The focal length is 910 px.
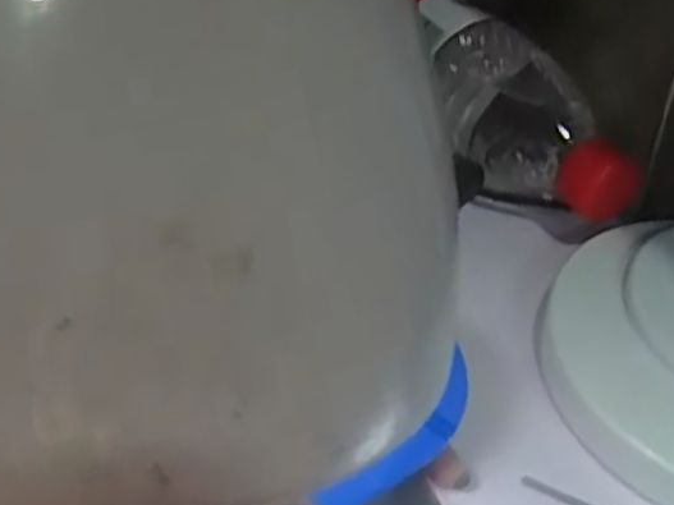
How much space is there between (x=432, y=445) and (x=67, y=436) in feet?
0.651

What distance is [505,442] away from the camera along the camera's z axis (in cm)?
30.4

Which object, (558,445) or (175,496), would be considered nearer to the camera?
(175,496)

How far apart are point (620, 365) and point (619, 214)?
0.296ft

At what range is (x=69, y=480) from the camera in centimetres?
8.1

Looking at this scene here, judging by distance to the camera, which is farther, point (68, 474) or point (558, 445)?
point (558, 445)

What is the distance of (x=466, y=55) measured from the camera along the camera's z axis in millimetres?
419

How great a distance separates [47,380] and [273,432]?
22 millimetres

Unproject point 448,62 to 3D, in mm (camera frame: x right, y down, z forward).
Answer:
(52, -90, 423)

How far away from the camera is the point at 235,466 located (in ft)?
0.292

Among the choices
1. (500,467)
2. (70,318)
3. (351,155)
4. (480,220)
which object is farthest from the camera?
(480,220)

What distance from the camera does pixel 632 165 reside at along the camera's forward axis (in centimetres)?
36.8

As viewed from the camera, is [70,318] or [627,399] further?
[627,399]

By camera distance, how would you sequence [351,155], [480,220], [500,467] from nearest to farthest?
[351,155]
[500,467]
[480,220]

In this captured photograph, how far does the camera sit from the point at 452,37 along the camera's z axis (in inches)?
16.14

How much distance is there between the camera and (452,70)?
0.431 metres

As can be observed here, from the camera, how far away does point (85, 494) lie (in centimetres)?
8.2

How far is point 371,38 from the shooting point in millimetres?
114

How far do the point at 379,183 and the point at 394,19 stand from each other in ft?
0.088

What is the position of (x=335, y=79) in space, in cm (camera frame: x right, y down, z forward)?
(0.0, -2.2, 11.6)

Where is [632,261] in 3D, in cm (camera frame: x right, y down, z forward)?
(11.4, 0.4, 34.4)
